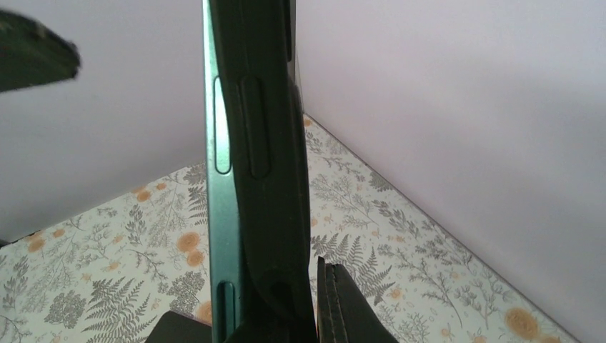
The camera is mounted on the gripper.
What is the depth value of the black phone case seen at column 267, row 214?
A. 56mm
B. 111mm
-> A
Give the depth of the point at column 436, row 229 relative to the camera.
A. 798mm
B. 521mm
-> B
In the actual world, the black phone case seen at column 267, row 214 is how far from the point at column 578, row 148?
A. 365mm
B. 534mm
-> A
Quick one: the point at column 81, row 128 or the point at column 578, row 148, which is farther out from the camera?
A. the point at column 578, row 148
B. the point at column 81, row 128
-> B
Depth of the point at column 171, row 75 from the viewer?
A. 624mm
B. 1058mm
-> A
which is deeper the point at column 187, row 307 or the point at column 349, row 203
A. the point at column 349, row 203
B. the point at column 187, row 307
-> A
